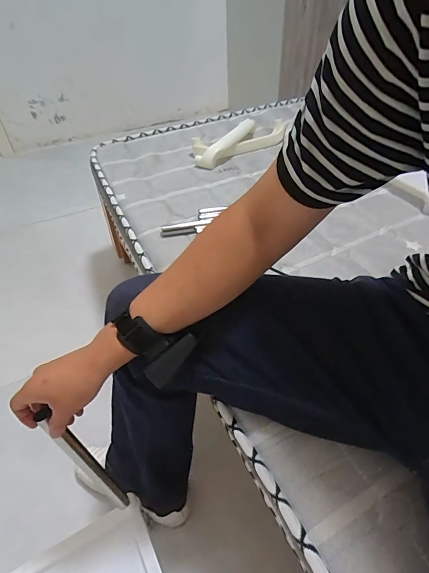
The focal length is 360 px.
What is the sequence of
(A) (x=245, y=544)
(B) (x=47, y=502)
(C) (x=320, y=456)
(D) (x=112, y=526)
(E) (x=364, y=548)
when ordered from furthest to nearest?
(B) (x=47, y=502), (A) (x=245, y=544), (D) (x=112, y=526), (C) (x=320, y=456), (E) (x=364, y=548)

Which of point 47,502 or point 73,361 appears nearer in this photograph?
point 73,361

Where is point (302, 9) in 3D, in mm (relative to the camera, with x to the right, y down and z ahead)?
(424, -1330, 1694)

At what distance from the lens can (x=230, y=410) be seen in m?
0.477

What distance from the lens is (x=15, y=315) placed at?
1.145m

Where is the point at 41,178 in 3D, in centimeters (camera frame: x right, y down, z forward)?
(-88.8, -55.4, 186.0)

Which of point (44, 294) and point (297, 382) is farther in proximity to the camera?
point (44, 294)

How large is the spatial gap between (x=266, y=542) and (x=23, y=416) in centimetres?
50.0

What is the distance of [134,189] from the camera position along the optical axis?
34.39 inches

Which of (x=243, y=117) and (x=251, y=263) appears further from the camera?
(x=243, y=117)

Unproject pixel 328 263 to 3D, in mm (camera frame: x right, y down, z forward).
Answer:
(214, -44, 671)

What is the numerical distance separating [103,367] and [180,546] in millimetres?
477

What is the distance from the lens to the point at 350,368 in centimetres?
41.8

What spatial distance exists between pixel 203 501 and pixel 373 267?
0.556 m

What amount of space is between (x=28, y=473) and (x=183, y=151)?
0.883 m

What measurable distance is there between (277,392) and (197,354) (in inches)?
4.13

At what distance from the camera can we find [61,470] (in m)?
0.782

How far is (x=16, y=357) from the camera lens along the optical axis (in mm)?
1060

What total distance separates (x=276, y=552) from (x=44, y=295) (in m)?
0.977

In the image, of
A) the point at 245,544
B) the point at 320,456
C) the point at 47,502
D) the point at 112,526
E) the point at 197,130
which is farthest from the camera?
the point at 197,130

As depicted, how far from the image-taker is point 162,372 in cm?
41.7

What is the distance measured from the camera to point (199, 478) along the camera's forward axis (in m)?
0.744

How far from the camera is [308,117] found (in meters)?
0.303
